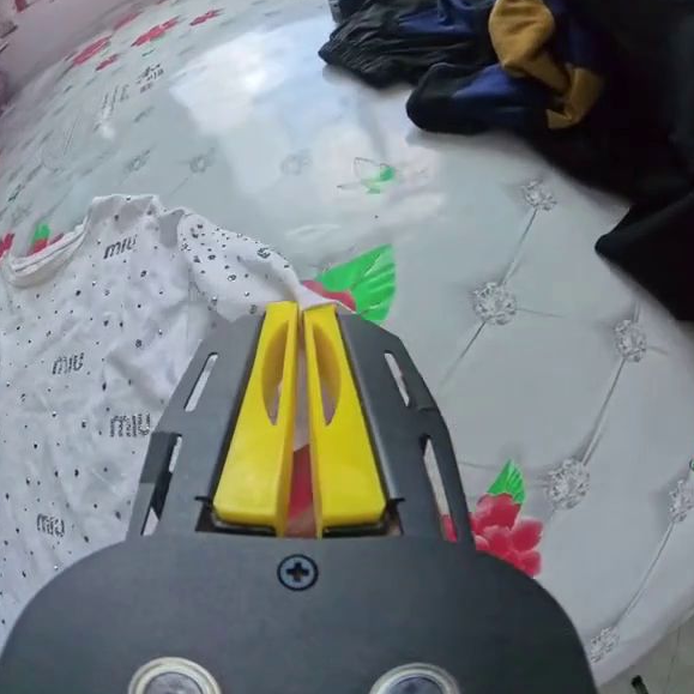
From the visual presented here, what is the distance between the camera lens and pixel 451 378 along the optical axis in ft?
0.712

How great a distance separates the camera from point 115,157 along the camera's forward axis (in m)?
0.348

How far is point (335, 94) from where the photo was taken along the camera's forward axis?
1.047 feet

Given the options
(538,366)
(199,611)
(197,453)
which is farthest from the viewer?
(538,366)

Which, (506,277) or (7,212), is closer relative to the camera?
(506,277)

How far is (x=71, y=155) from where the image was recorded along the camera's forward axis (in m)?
0.381

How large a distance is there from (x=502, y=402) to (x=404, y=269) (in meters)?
0.114

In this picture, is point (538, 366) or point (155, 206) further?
point (155, 206)

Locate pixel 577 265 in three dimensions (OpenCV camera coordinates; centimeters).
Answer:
(18.2, -5.7, 22.9)

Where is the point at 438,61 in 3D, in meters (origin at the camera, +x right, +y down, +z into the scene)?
(0.120, -0.313, 0.293)

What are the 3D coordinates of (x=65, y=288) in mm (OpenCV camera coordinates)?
(-313, -61, 286)

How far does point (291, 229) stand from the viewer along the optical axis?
266mm

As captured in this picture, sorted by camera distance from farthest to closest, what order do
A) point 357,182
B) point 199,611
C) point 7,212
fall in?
1. point 7,212
2. point 357,182
3. point 199,611

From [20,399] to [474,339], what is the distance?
17.10 inches

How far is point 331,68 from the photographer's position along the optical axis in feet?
1.111

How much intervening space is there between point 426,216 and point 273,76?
1.023 feet

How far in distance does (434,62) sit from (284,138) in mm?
197

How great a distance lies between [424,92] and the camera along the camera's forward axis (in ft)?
0.873

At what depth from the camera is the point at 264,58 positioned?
0.372m

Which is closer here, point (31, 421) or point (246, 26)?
point (31, 421)

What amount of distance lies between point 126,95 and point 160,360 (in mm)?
556

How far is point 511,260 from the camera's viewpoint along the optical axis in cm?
23.6

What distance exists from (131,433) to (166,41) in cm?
81.8
